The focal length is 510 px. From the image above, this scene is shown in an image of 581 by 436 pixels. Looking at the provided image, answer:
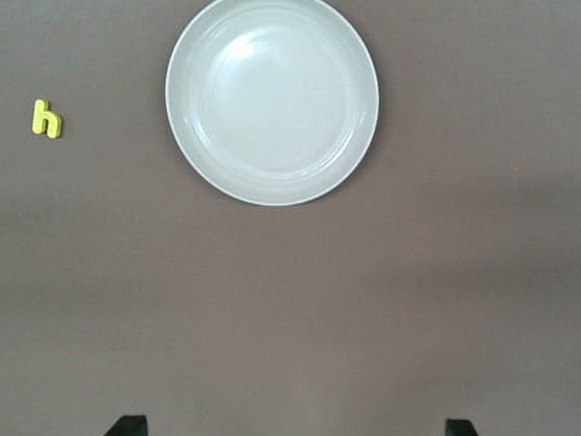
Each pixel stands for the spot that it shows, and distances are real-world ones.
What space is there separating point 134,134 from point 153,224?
9.5 centimetres

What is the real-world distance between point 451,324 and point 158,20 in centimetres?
43.9

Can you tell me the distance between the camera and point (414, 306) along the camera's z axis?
0.557m

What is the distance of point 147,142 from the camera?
52.5 cm

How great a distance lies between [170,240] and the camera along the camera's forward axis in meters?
0.554

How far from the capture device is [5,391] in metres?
0.625

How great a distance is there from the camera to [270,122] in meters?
0.505

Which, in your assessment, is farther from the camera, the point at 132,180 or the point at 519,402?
the point at 519,402

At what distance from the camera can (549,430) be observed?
592 mm

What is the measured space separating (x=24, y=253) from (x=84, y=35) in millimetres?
241

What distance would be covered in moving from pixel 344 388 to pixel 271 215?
23.1 centimetres

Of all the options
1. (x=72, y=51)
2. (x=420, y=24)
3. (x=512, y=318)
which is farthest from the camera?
(x=512, y=318)

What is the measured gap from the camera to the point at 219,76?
0.493 meters

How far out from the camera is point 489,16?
467 mm

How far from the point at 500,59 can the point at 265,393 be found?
0.452 m

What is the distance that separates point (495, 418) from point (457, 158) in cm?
33.3

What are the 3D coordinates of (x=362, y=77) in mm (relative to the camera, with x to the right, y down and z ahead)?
(68, -131, 475)

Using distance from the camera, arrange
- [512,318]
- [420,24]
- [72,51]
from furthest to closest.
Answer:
[512,318] → [72,51] → [420,24]

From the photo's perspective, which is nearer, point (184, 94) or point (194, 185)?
point (184, 94)

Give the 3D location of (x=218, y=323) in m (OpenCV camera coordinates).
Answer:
(-0.082, 0.121, 0.580)

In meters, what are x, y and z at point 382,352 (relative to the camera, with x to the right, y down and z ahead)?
(0.108, 0.157, 0.576)

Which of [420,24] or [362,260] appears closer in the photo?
[420,24]

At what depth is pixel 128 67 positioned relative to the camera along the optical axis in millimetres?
505
